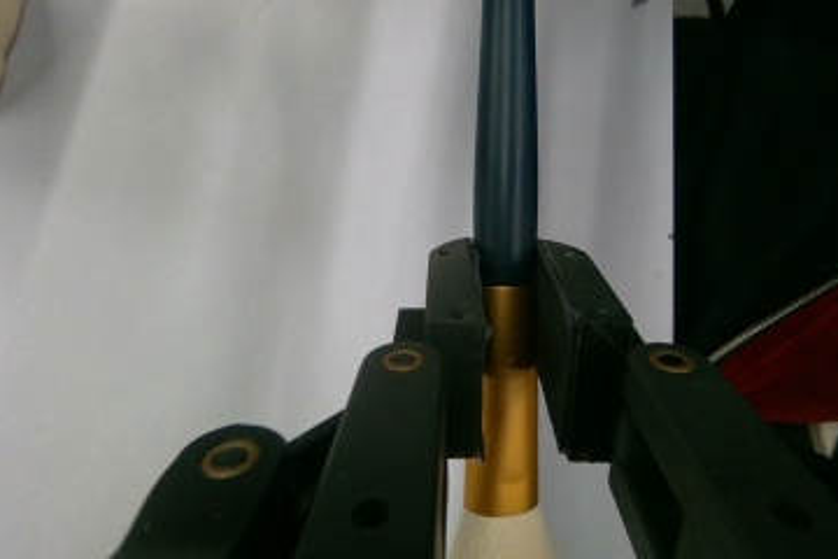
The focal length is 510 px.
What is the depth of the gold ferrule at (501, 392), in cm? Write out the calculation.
Physical size ≈ 4.1 cm
Edge pixels: (501, 287), (501, 515)
Apparent size = 515 − 287 = 228 px
Depth = focal length × physical size ÷ apparent size = 510 × 4.1 ÷ 228 = 9.2 cm
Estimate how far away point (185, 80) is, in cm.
21.9
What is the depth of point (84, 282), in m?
0.199
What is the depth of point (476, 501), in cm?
9.3
